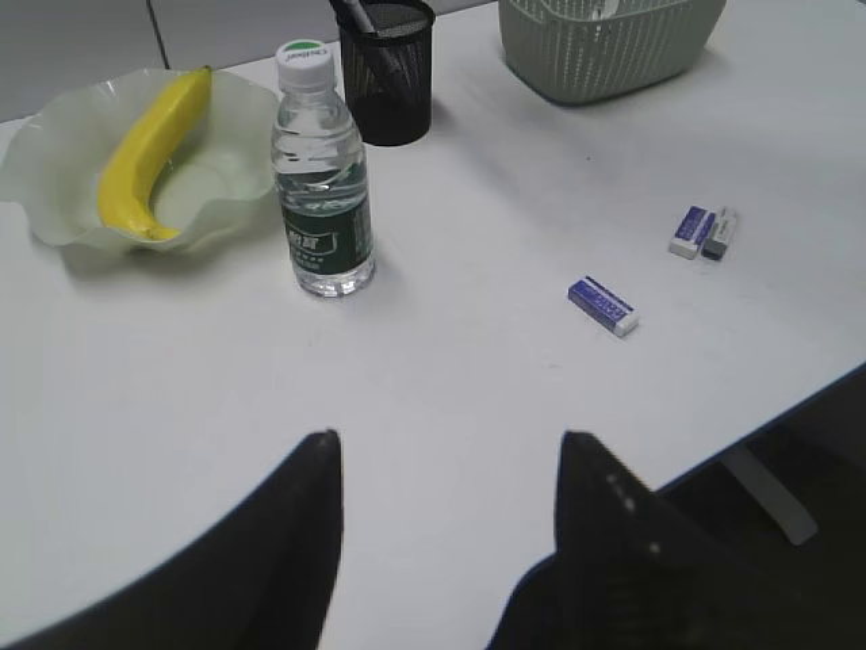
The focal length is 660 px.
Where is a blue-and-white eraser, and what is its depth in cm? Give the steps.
Pixel: (587, 294)
Endpoints: (574, 284), (632, 326)
Size in pixels = √((632 - 574)² + (326 - 284)²) = 72 px
Real size ≈ 5.0 cm
Depth = focal length · real size / size in pixels = 660 · 5.0 / 72 = 45.8 cm
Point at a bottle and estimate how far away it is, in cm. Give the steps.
Pixel: (317, 145)
Endpoints: (274, 172), (365, 164)
Size in pixels = √((365 - 274)² + (172 - 164)²) = 91 px
Real size ≈ 5.5 cm
Depth = focal length · real size / size in pixels = 660 · 5.5 / 91 = 39.9 cm
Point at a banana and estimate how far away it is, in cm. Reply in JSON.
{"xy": [137, 163], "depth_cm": 51.7}
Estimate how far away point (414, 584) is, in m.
0.346
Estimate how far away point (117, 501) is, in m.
0.373
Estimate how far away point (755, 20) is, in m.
0.764
